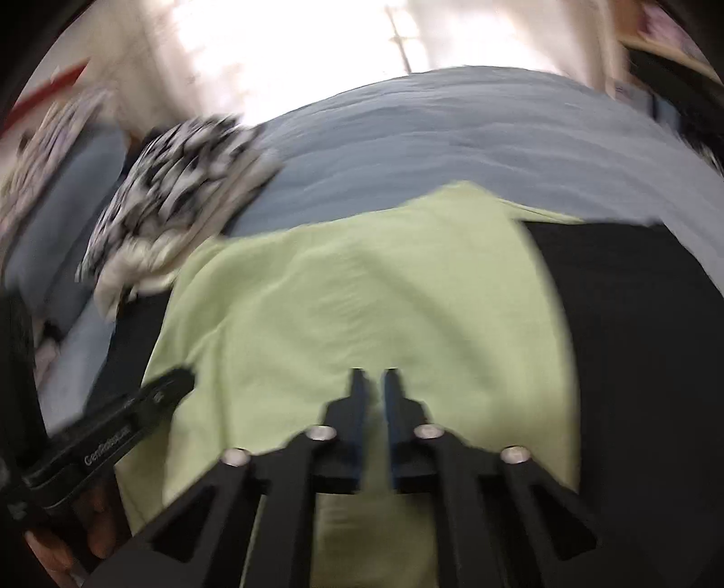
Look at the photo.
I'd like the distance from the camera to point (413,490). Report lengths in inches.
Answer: About 2.8 inches.
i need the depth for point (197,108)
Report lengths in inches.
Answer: That's 45.3 inches.
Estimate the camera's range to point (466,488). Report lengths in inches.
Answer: It's about 2.2 inches away.
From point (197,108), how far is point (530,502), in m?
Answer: Looks like 1.983 meters.
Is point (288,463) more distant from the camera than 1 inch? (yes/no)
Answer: Yes.
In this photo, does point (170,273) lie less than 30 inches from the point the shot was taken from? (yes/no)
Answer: Yes.
